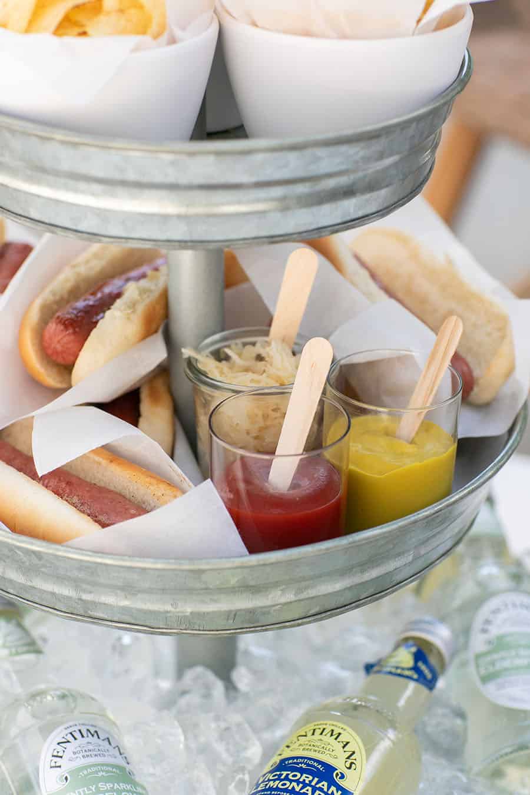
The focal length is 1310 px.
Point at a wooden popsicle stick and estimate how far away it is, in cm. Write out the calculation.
Location: (300, 410)
Opposite edges: (278, 490), (323, 338)
Apparent span = sqrt((323 - 278)**2 + (490 - 338)**2) = 159 px
Real span ~ 6.9 cm
Distance from the camera = focal length * real span / apparent span = 1310 * 6.9 / 159 = 56.8 cm
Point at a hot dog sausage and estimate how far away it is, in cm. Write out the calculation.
Location: (457, 356)
Opposite edges: (357, 254), (473, 388)
Apparent span = sqrt((473 - 357)**2 + (388 - 254)**2) = 177 px
Real span ~ 9.7 cm
Distance from the camera = focal length * real span / apparent span = 1310 * 9.7 / 177 = 71.8 cm
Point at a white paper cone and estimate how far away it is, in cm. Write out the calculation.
Location: (156, 527)
Opposite edges: (39, 416), (239, 556)
Apparent span = sqrt((239 - 39)**2 + (556 - 416)**2) = 244 px
Real span ~ 10.8 cm
Distance from the camera = focal length * real span / apparent span = 1310 * 10.8 / 244 = 58.0 cm
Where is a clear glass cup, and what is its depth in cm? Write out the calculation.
Location: (378, 442)
Opposite edges: (388, 350), (399, 518)
Apparent span = sqrt((399 - 388)**2 + (518 - 350)**2) = 168 px
Real span ~ 8.2 cm
Distance from the camera = focal length * real span / apparent span = 1310 * 8.2 / 168 = 63.9 cm
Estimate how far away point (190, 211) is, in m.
0.521
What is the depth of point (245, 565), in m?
0.550
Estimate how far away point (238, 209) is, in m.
0.524
